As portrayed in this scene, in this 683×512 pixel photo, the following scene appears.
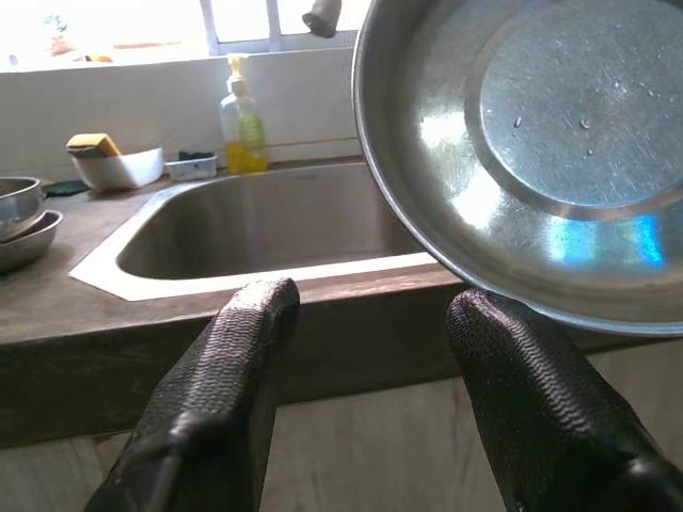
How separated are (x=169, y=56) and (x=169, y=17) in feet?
0.222

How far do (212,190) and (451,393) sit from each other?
50.4 cm

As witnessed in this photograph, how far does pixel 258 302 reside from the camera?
0.081 meters

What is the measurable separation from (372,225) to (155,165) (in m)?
0.374

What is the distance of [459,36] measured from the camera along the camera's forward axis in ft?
0.536

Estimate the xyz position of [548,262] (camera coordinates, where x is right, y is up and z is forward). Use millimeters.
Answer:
(70, -2, 148)

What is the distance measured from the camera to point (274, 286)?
0.302ft

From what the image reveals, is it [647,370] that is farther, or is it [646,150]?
[647,370]

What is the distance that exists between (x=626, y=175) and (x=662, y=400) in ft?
1.129

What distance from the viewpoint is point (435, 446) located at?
0.374m

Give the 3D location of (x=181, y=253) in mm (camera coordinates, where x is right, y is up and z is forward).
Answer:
(-226, 5, 608)

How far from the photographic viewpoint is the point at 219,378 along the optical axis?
0.062 m

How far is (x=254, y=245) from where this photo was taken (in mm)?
759

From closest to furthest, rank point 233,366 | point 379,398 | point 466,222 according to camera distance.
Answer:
point 233,366, point 466,222, point 379,398

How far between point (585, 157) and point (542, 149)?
0.048 feet

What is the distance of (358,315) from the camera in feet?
0.968

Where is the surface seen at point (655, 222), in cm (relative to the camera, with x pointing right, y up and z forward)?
(10.4, 1.1, 14.4)

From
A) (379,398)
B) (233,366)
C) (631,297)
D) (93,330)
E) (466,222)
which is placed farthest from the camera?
(379,398)

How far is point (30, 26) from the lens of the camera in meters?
0.811

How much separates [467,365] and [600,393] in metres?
0.031

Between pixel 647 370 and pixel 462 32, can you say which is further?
pixel 647 370

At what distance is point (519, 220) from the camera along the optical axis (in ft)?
0.515

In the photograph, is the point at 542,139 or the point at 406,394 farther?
the point at 406,394
